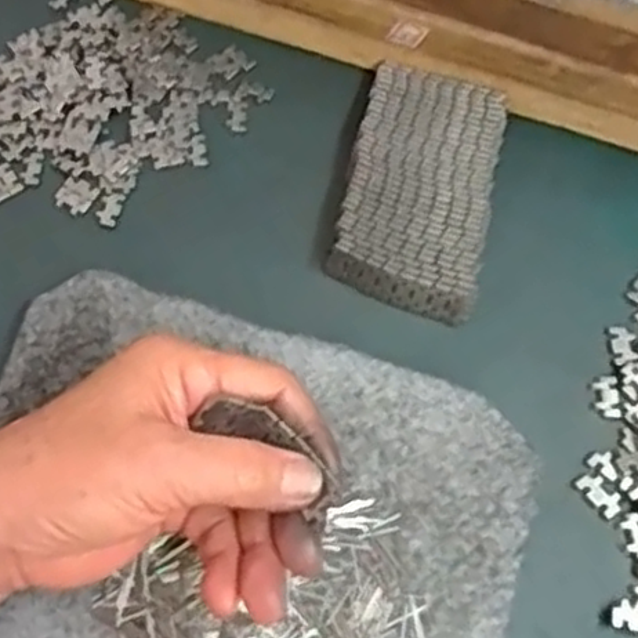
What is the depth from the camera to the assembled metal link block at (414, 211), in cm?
42.0
